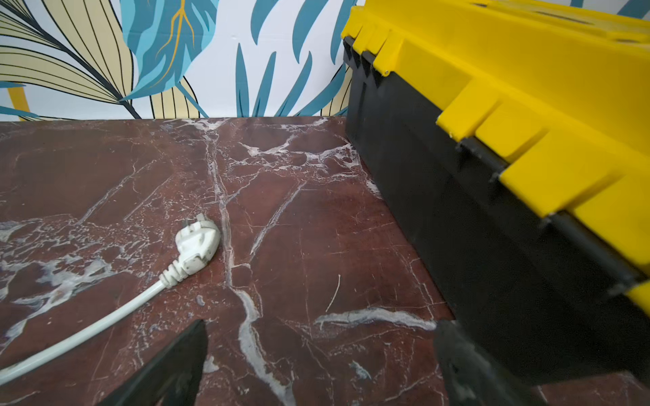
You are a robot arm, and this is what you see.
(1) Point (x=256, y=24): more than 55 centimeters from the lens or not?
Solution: no
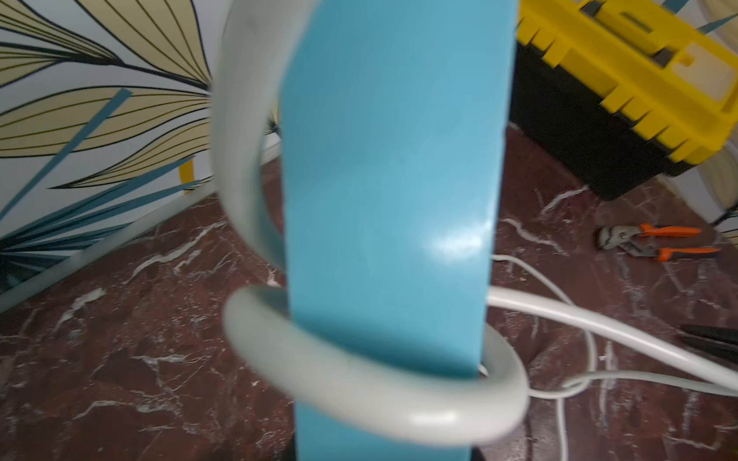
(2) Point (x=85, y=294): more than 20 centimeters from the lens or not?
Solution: yes
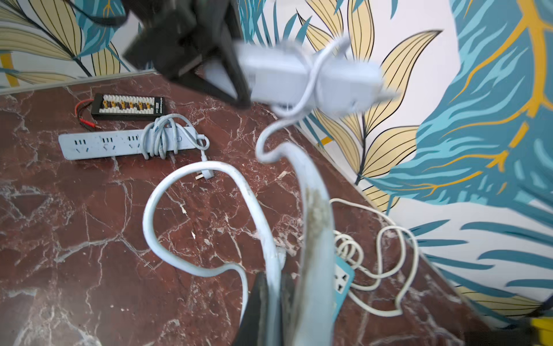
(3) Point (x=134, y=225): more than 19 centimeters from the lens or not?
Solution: yes
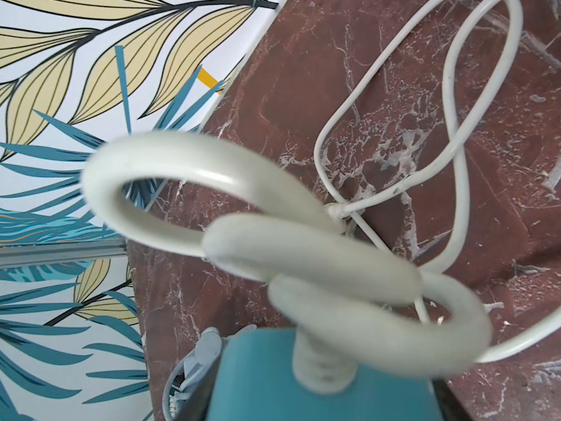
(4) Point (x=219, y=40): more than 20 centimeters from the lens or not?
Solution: yes
